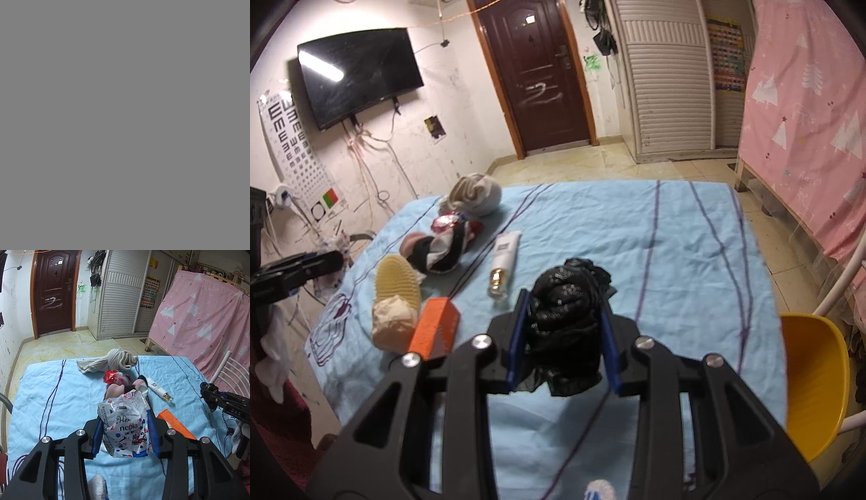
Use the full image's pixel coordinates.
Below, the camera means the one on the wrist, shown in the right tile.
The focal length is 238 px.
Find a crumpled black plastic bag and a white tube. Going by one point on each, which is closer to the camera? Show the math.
Crumpled black plastic bag: at (565, 308), depth ≈ 9.6 cm
White tube: at (506, 254), depth ≈ 22.5 cm
Comparison: 9.6 < 22.5
Closer to the camera: crumpled black plastic bag
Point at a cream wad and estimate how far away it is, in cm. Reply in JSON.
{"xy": [393, 322], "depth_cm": 14.7}
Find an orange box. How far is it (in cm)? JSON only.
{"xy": [435, 327], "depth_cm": 15.7}
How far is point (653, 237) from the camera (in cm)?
21.0
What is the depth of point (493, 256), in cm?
22.8
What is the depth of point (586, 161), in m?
2.12
